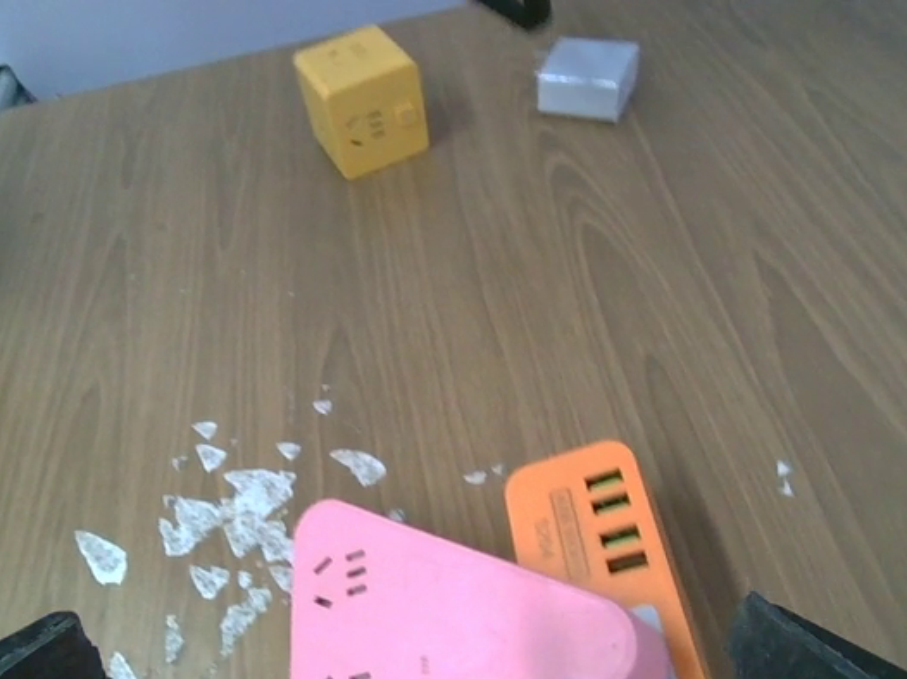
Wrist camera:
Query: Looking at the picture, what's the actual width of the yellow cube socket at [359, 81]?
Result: 7.1 cm
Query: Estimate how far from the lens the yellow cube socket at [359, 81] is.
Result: 38.1 cm
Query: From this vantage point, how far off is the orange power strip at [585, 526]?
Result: 23.0 cm
